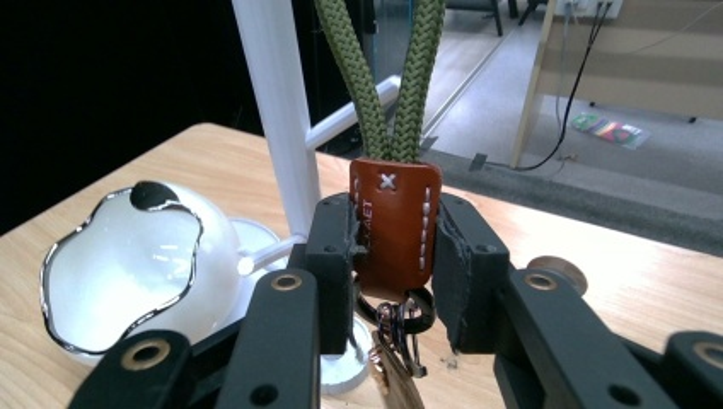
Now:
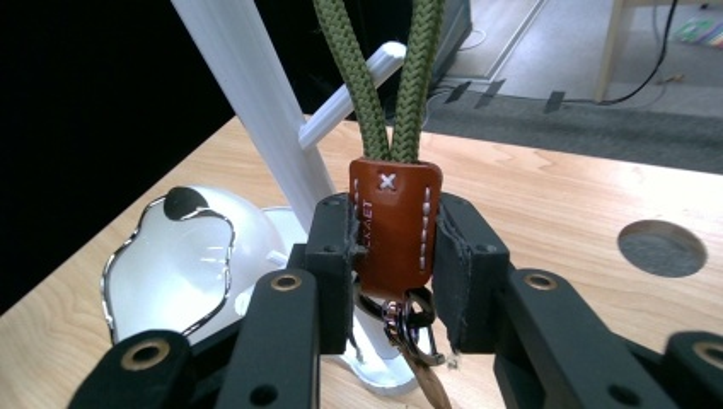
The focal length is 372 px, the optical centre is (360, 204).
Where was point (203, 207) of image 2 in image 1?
[174, 200]
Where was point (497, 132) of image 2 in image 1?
hidden
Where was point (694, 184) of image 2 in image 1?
[581, 232]
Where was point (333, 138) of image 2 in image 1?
hidden
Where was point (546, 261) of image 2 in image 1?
hidden
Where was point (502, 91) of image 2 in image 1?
[434, 146]
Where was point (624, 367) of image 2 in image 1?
on the gripper
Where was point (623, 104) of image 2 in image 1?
[532, 172]
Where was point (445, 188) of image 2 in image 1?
hidden
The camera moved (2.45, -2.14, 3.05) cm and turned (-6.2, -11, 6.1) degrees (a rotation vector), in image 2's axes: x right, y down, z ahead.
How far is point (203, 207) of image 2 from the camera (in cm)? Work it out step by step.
Same point in image 1: (174, 200)
Lens distortion: small
Corrected for the turn = (174, 200) rotated by (6.2, 11, -6.1) degrees = (254, 176)
Disparity in x = 254 - 203 = 51 px
Pixels from centre = 254 - 360 = -106 px
Depth = (focal length * move right - pixels from centre * move ahead) / disparity = (372 * 2.45 - (-106) * 3.05) / 51 = (911.4 - (-323.3)) / 51 = 1234.7 / 51 = 24.2 cm
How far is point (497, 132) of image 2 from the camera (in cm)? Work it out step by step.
Same point in image 1: hidden, so can't triangulate
Depth by eye: about 141.0 cm
